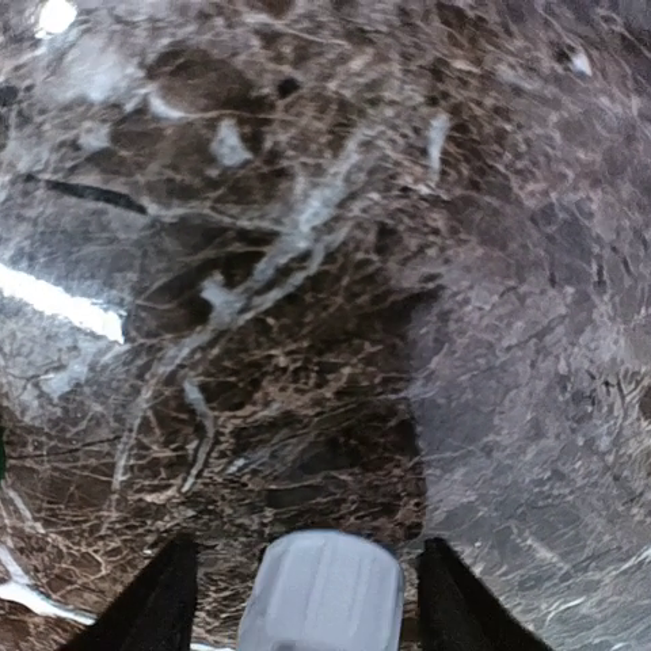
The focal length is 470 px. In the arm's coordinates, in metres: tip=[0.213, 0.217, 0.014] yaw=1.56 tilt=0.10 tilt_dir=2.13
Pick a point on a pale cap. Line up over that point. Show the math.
Pale cap: at (320, 597)
Spot straight below the gripper: (306, 562)
Offset right in the image ≈ 0.002 m
Offset up in the image ≈ 0.008 m (as if seen from straight overhead; perspective puts the point's pixel below the landing spot)
Image right, in the arm's axes = (cos(yaw), sin(yaw)) = (cos(1.56), sin(1.56)) = (0.011, 1.000)
Image up, in the arm's axes = (-sin(yaw), cos(yaw)) = (-1.000, 0.011)
Move = offset right · image right + offset up · image up = 0.002 · (0.011, 1.000) + 0.008 · (-1.000, 0.011) = (-0.008, 0.002) m
Target = tip + move = (0.213, 0.217) + (-0.008, 0.002) = (0.205, 0.219) m
Length of the move = √((-0.008)² + 0.002²) = 0.008 m
Lined up before moving (within 0.02 m)? 0.008 < 0.02, so yes
